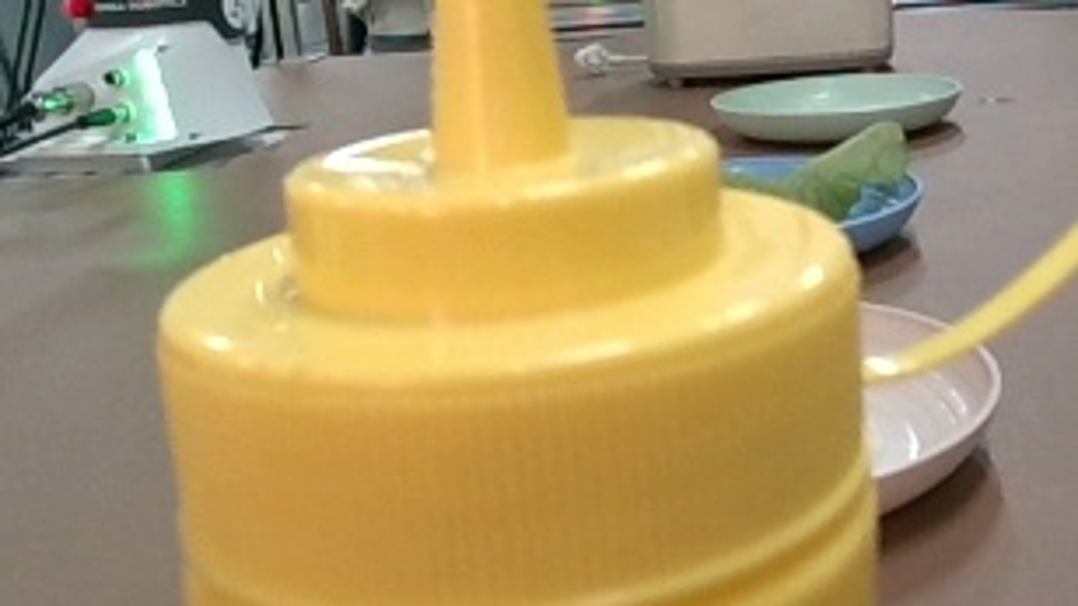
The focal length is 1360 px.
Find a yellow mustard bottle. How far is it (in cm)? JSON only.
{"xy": [519, 418], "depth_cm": 9.3}
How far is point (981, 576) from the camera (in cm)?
38.1
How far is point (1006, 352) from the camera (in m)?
0.56
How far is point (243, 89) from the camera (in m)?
1.20
